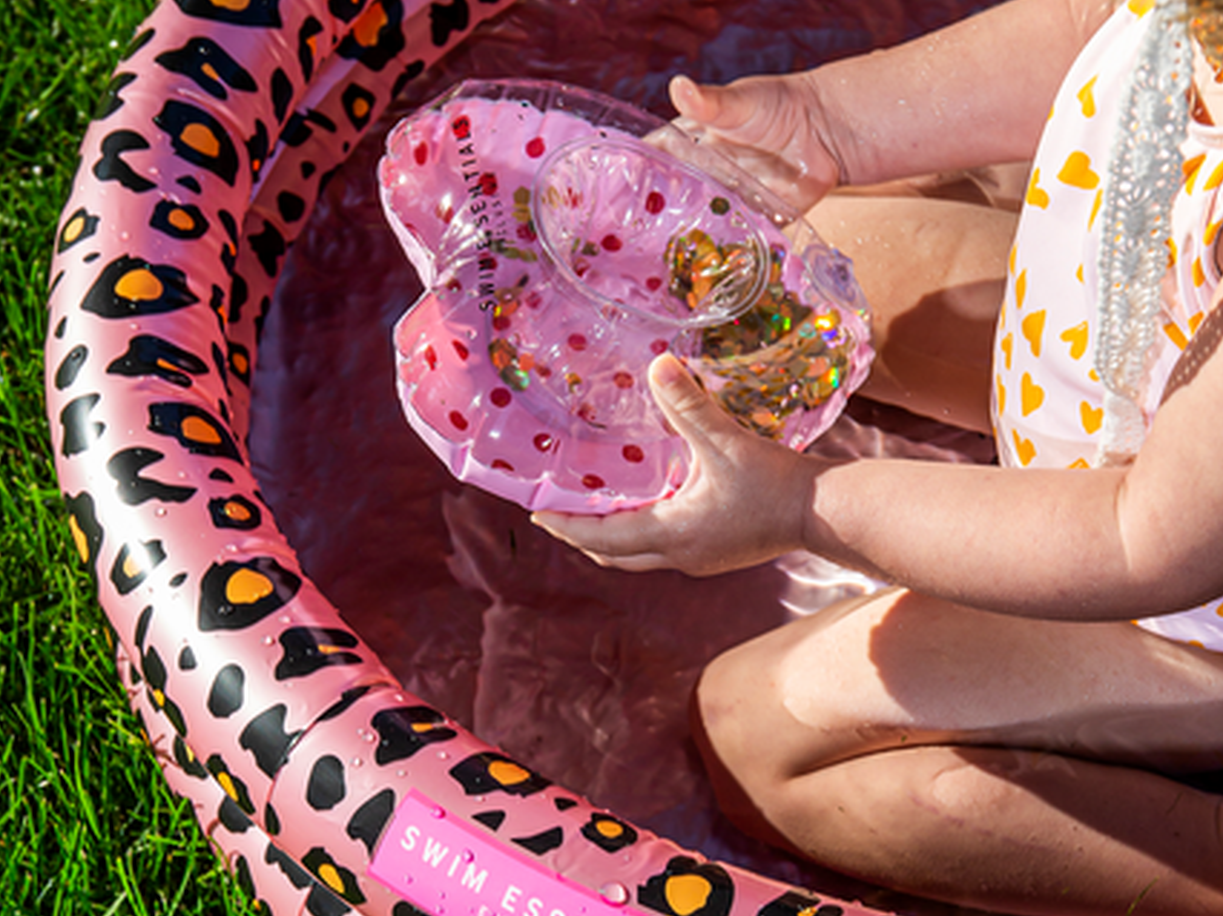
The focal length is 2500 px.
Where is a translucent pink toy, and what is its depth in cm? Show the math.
Position in the image: (601, 294)
Edge pixels: (389, 213), (848, 391)
Span in the image = √((848 − 389)² + (391 − 213)²) = 492 px
True span ≈ 16.9 cm
Depth = focal length × true span ÷ span in the image = 2500 × 16.9 ÷ 492 = 85.9 cm
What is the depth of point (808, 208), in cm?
86.9
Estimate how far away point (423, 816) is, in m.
0.70
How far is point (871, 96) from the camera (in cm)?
85.1
